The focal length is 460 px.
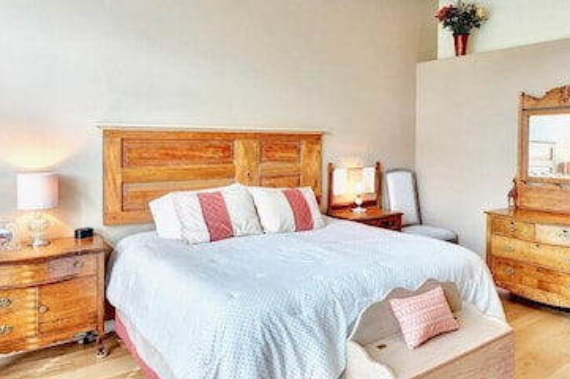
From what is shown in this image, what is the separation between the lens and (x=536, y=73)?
3.99 meters

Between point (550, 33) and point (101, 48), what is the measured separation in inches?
159

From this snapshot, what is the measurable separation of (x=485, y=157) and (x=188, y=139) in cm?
291

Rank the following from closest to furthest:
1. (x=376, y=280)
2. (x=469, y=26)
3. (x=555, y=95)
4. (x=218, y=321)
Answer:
(x=218, y=321)
(x=376, y=280)
(x=555, y=95)
(x=469, y=26)

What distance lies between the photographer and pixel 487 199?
4.57 m

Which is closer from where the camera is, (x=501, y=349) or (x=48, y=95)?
(x=501, y=349)

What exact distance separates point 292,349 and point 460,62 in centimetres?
381

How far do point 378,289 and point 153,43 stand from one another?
2.58 meters

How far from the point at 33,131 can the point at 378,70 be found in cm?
328

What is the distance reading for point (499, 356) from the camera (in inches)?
90.5

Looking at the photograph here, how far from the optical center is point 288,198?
3.83m

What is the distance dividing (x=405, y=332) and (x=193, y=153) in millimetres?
2347

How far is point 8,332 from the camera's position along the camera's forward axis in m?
3.05

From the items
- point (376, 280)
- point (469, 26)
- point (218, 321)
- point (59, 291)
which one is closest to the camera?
point (218, 321)

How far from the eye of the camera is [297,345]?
7.08 ft

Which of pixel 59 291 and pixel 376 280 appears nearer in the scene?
pixel 376 280

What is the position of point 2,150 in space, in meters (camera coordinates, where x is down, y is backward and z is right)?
(-0.27, -3.32, -1.81)

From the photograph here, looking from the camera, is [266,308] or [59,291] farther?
[59,291]

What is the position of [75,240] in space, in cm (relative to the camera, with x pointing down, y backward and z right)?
(33, -345, -140)

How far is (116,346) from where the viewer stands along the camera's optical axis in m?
3.50

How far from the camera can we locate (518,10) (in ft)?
14.4

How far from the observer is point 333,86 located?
4684 millimetres

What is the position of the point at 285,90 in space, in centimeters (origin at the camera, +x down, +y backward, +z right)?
(-95, -438, 2)
